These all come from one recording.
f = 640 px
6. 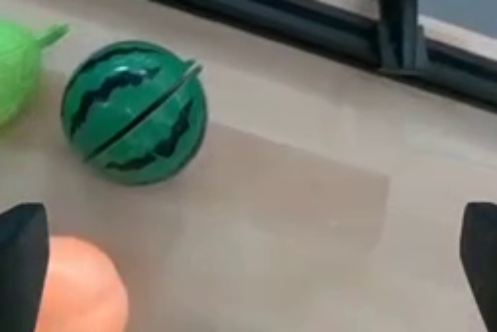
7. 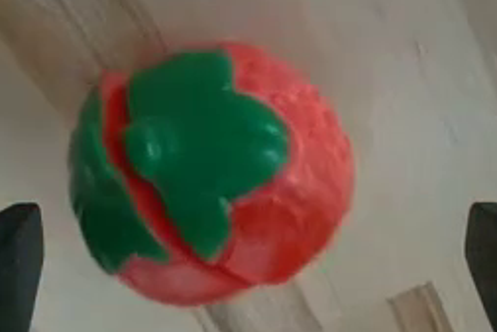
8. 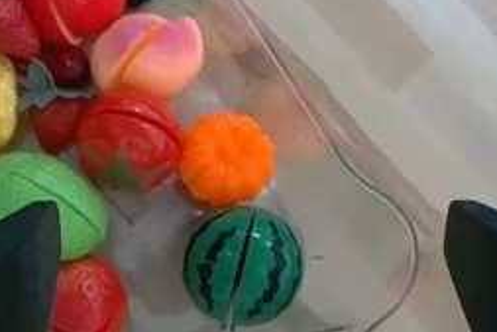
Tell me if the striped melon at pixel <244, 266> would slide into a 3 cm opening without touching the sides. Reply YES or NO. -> NO
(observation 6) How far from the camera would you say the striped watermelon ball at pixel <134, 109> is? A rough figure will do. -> The camera is separated from the striped watermelon ball at pixel <134, 109> by 25 cm.
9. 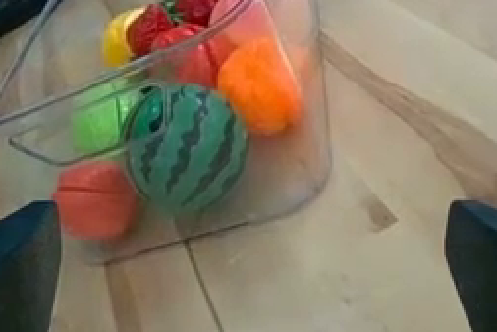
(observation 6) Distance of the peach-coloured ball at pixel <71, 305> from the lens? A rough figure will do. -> The z-distance from the camera to the peach-coloured ball at pixel <71, 305> is 24 cm.
